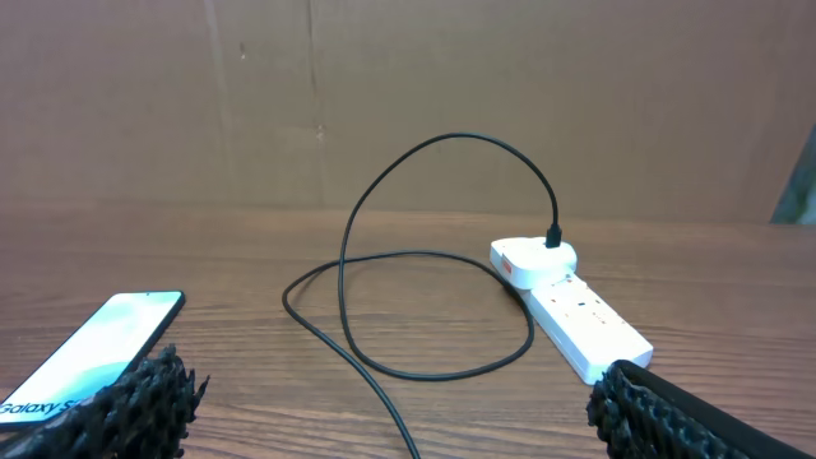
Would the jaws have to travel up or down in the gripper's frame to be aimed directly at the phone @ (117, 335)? down
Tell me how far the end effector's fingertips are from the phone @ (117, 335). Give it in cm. 38.0 cm
